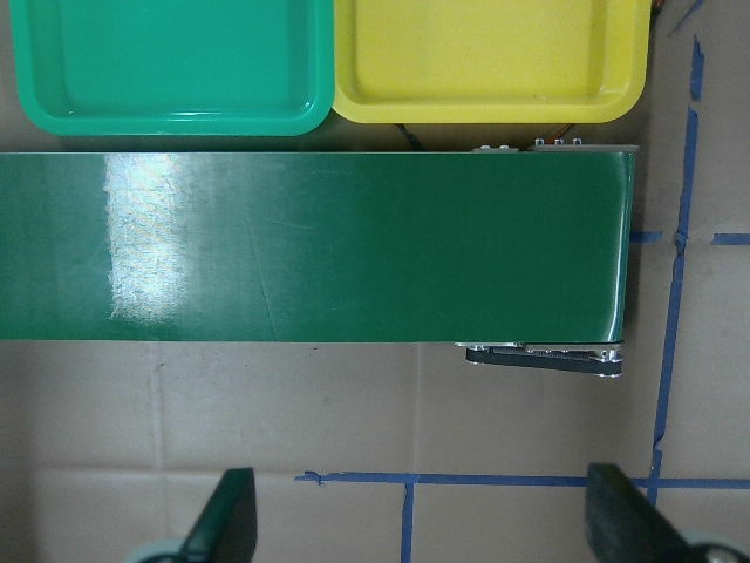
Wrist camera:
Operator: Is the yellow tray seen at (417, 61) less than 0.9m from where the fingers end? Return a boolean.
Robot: True
